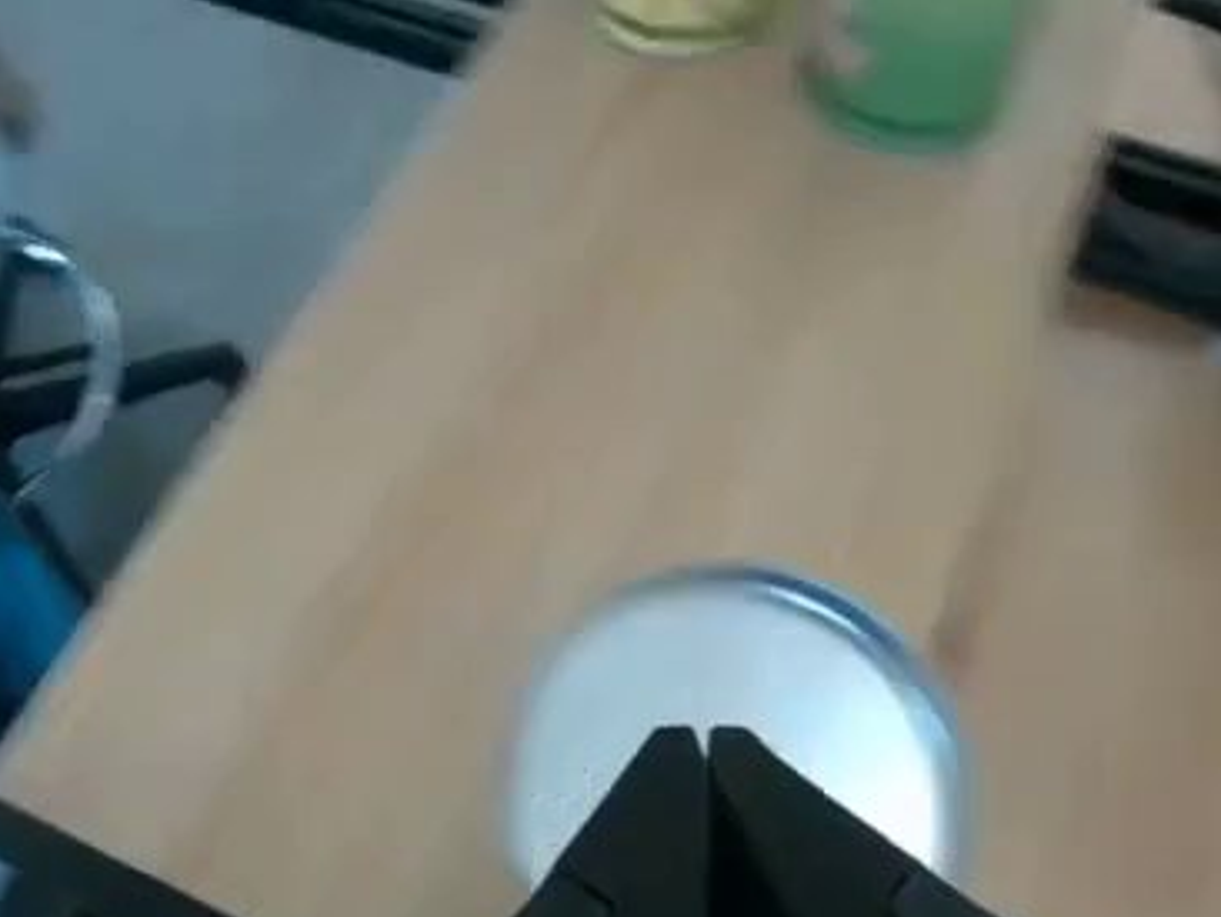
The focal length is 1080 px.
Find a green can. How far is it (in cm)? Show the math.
Pixel: (905, 61)
Edge pixels: (805, 71), (1009, 71)
Size in the image = 1009 − 805 = 204 px
Real size ≈ 5.9 cm
Depth = focal length × real size ÷ size in the image = 1080 × 5.9 ÷ 204 = 31.2 cm
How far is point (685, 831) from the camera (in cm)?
7.6
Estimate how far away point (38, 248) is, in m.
1.339
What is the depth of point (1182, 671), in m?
0.418
